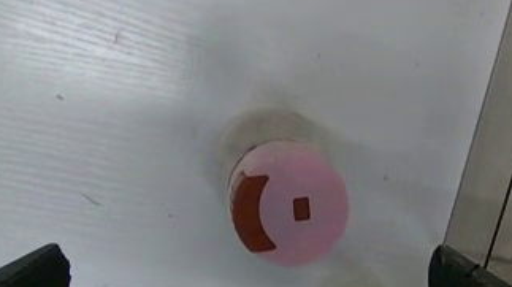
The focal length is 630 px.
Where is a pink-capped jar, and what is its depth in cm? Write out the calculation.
Position in the image: (289, 202)
Edges: (229, 197), (340, 175)
Size in pixels = sqrt((340 - 229)^2 + (197 - 175)^2) = 113 px
Physical size ≈ 4.4 cm
Depth = focal length * physical size / size in pixels = 630 * 4.4 / 113 = 24.5 cm
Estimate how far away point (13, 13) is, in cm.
32.1
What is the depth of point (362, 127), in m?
0.349
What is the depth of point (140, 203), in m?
0.346
